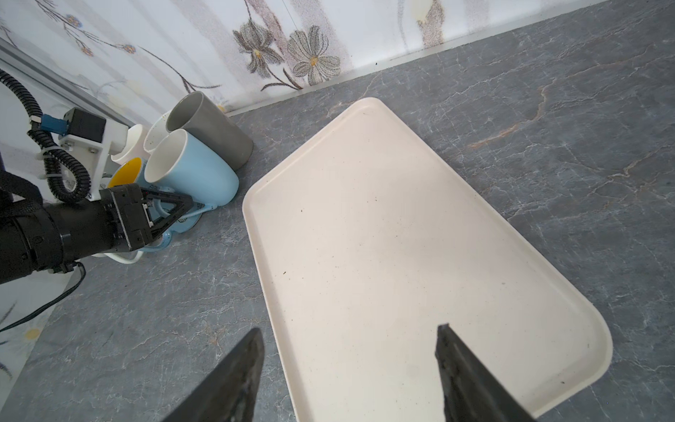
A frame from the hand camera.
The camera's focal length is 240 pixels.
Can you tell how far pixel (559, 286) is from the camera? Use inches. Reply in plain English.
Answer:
Pixel (559, 286) appears at a camera distance of 7.8 inches.
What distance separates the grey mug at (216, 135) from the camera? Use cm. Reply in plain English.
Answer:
The grey mug at (216, 135) is at a depth of 40.9 centimetres.
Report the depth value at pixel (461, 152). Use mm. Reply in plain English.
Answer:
In camera coordinates, pixel (461, 152) has a depth of 288 millimetres.
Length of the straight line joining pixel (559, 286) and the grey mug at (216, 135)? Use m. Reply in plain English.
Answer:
The segment joining pixel (559, 286) and the grey mug at (216, 135) has a length of 0.477 metres.
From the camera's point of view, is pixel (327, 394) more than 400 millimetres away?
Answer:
no
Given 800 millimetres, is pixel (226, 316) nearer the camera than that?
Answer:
yes
